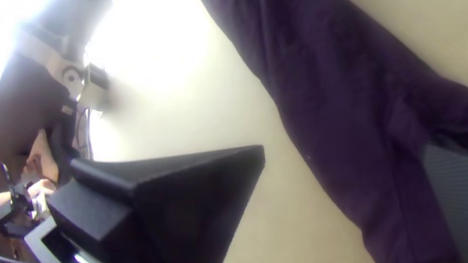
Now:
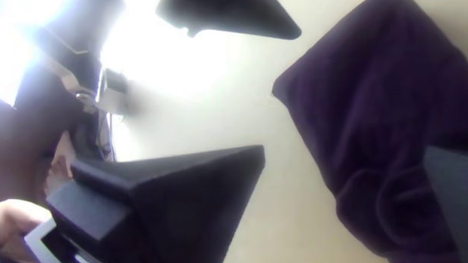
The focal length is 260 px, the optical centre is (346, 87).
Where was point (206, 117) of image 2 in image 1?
[185, 115]
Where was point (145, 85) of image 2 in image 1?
[126, 82]
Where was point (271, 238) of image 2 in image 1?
[244, 236]
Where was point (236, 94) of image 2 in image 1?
[215, 93]
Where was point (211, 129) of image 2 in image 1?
[189, 126]
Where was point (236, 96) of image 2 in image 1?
[215, 95]
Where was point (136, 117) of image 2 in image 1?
[115, 114]
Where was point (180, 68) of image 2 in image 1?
[162, 67]
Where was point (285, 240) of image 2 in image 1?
[258, 238]
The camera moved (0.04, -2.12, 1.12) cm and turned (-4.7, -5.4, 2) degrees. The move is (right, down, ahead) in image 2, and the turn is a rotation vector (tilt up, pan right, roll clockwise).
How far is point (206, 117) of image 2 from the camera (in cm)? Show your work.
Match in image 1: (185, 115)
Lens distortion: too large to triangulate
Depth ≈ 30.5 cm
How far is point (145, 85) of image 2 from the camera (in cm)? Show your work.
Match in image 1: (126, 82)
Lens distortion: too large to triangulate
Depth ≈ 36.3 cm
